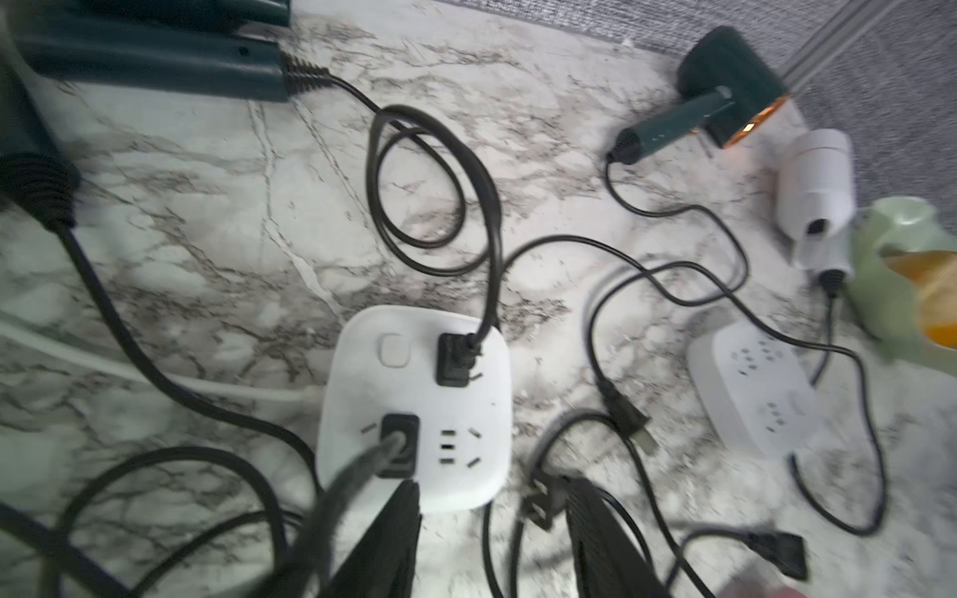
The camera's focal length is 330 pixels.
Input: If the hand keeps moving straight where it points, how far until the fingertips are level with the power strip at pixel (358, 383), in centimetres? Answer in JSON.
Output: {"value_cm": 4.7}
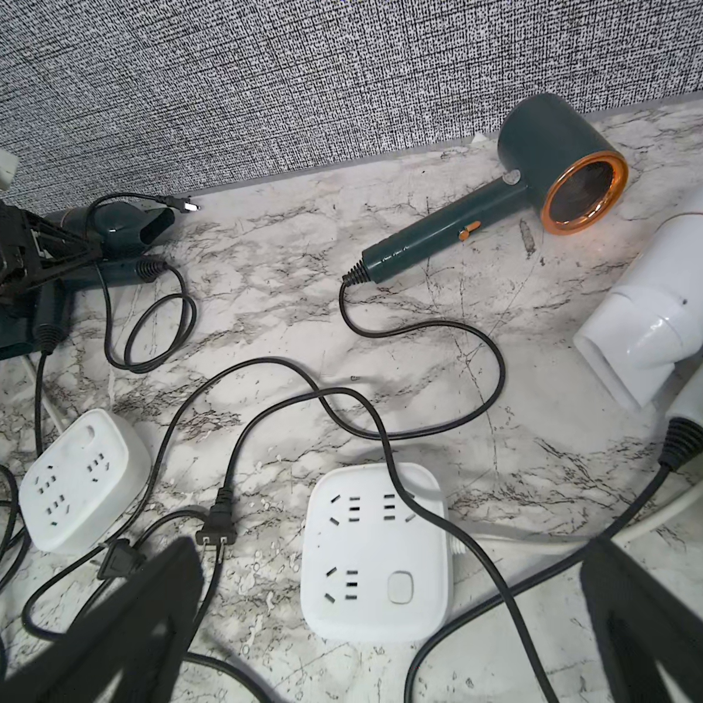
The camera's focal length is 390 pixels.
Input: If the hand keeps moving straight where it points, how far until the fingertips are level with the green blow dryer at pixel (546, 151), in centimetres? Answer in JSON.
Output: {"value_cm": 30.8}
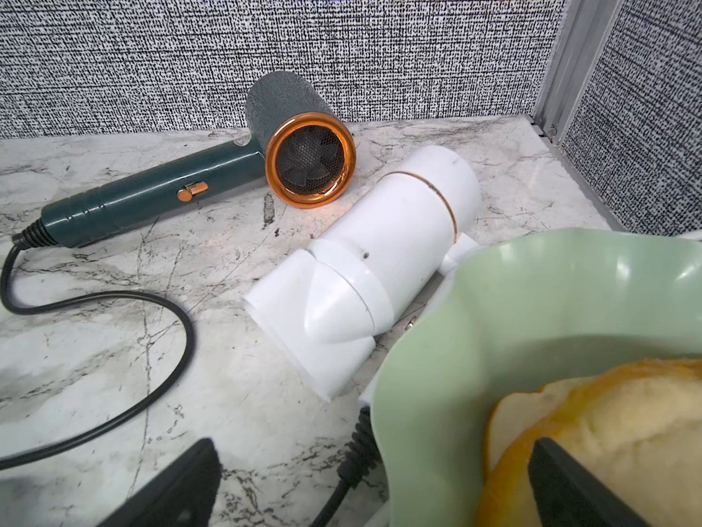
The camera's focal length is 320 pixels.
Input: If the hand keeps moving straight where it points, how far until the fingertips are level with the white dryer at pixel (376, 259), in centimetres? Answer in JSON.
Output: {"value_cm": 9.2}
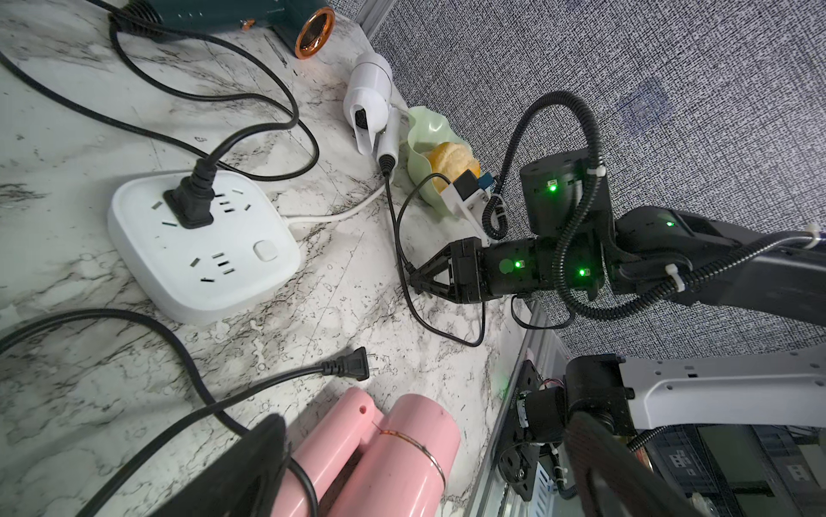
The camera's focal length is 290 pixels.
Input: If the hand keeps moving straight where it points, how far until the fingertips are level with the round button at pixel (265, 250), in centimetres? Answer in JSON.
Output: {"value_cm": 14.1}
